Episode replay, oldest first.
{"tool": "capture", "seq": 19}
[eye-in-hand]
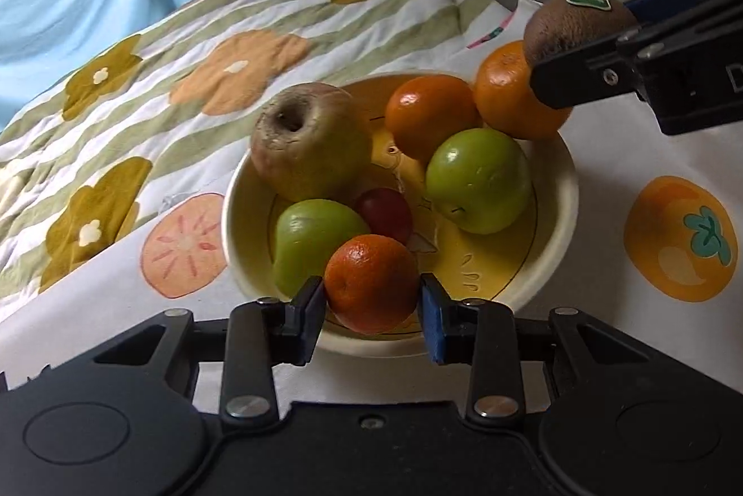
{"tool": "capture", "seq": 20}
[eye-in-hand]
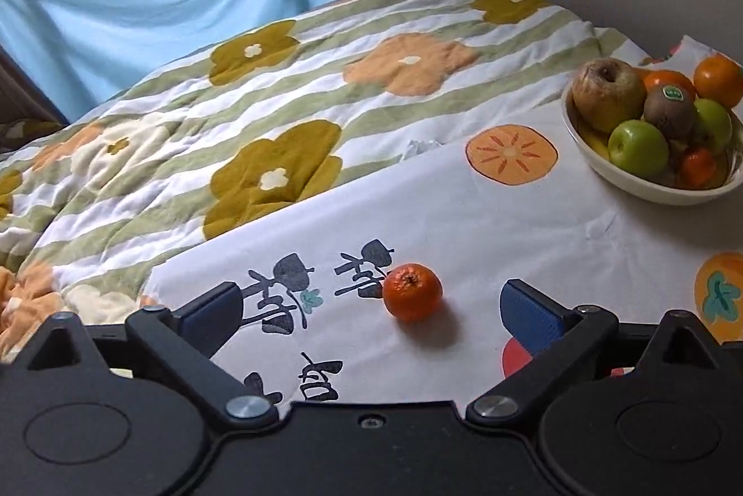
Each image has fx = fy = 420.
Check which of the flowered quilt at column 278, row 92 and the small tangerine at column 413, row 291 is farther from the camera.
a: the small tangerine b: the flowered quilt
b

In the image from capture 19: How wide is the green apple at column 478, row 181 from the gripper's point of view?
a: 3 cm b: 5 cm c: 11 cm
b

